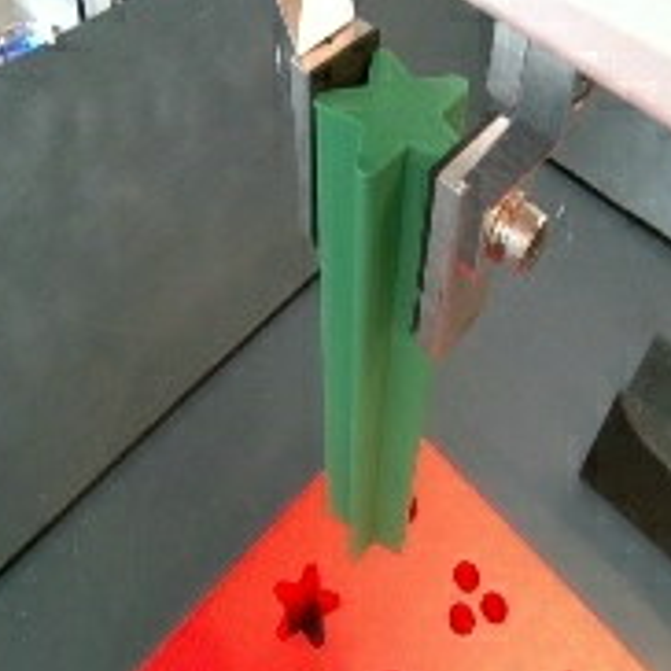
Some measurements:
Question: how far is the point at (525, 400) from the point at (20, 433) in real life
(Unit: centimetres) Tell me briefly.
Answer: ~36.9 centimetres

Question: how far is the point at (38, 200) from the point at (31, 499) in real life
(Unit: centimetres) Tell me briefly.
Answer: ~15.0 centimetres

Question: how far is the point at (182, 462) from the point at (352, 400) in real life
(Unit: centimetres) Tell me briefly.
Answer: ~29.2 centimetres

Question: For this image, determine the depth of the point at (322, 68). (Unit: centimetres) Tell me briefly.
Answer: Its depth is about 13.1 centimetres.

